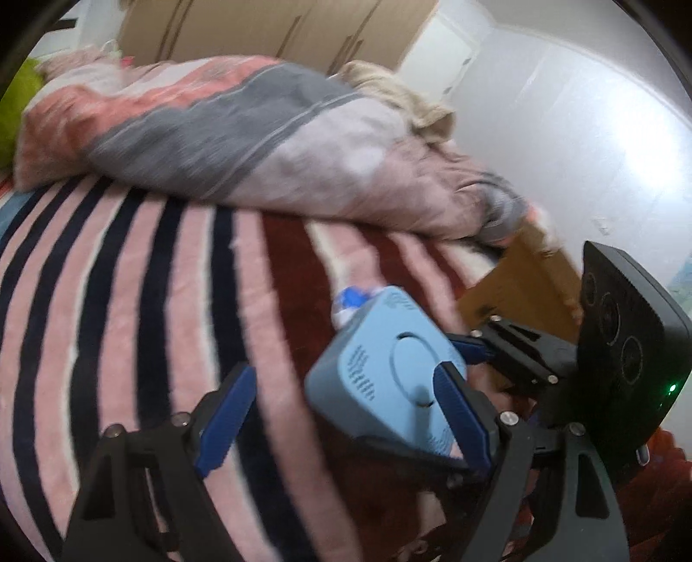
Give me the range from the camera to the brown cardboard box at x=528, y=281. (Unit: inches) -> 10.7 in
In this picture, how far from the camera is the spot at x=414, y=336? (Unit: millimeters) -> 140 mm
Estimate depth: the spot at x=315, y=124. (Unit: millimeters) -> 345 mm
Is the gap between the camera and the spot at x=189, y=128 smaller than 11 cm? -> No
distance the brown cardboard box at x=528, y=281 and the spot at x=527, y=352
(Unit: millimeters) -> 173 mm
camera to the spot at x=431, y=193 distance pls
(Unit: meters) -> 0.456 m
